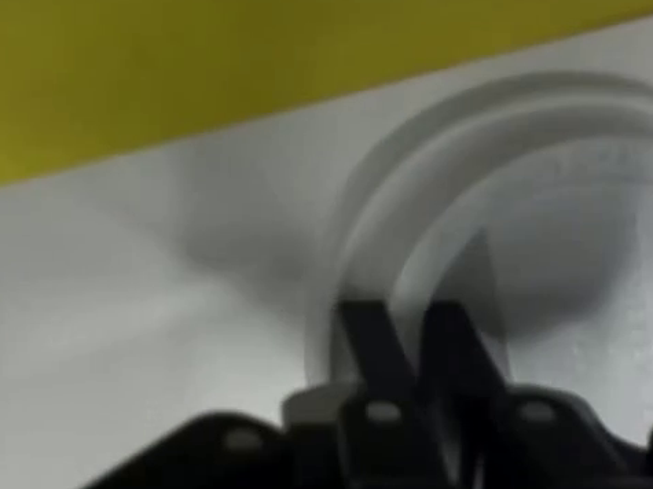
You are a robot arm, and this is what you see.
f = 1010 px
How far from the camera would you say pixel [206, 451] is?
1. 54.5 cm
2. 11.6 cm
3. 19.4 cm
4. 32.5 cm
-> 2
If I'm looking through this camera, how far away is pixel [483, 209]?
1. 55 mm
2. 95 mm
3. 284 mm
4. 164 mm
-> 4
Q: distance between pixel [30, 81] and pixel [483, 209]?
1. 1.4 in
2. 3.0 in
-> 2
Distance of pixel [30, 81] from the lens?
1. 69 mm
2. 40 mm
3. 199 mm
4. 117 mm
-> 4
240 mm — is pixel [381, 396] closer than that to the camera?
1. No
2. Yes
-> 2
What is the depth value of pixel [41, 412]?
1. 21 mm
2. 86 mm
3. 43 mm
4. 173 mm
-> 4
